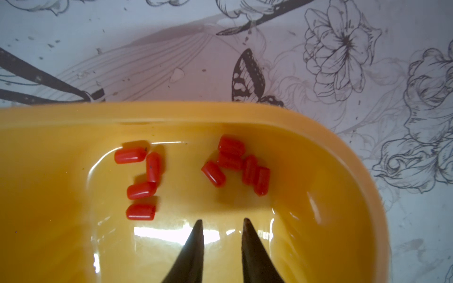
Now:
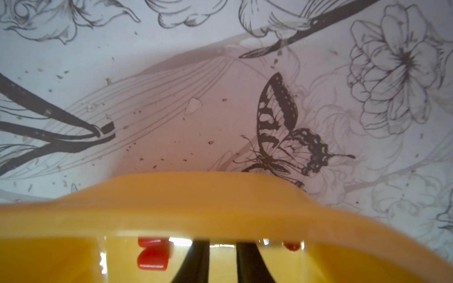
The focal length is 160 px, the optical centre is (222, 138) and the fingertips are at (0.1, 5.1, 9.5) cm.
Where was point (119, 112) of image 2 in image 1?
[109, 80]
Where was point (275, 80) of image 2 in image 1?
[246, 54]
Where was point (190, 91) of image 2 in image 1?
[174, 62]
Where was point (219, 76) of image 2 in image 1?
[199, 49]
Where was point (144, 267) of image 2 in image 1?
[133, 218]
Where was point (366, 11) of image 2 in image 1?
[315, 2]
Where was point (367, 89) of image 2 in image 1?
[318, 64]
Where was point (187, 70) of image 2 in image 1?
[172, 43]
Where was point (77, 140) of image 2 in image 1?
[68, 105]
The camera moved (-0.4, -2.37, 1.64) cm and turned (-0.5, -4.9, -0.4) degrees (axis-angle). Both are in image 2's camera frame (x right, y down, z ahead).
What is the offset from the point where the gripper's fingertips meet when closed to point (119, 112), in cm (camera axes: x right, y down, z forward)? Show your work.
Match in image 1: (109, 80)
Lens distortion: small
Corrected for the turn = (109, 80) rotated by (0.5, 4.9, 0.4) degrees = (128, 81)
Disparity in y = 81 − 112 = -31 px
Pixels from centre = 81 − 138 = -57 px
Depth = (focal length × move down − pixels from centre × move ahead) / disparity = (160 × (-2.37) − (-57) × 1.64) / (-31) = (-379.2 − (-93.48)) / (-31) = -285.72 / (-31) = 9.2 cm
Right of the camera = (x − centre x) × depth / focal length = (119 − 222) × 9.2 / 160 = -5.9 cm
Down from the camera = (y − centre y) × depth / focal length = (112 − 138) × 9.2 / 160 = -1.5 cm
Offset = (right, down, depth) − fingertips = (-5.9, -1.5, 9.2) − (0.1, 5.1, 9.5) = (-6.0, -6.6, -0.3) cm
Between the fingers? no
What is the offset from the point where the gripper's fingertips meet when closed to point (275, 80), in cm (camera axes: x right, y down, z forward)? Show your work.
Match in image 1: (246, 54)
Lens distortion: small, but non-square pixels can throw off triangulation
Depth by eye ≈ 9.2 cm
Right of the camera ≈ 3.1 cm
Down from the camera ≈ -3.1 cm
Offset = (right, down, depth) − fingertips = (3.1, -3.1, 9.2) − (0.1, 5.1, 9.5) = (3.0, -8.2, -0.3) cm
Between the fingers? no
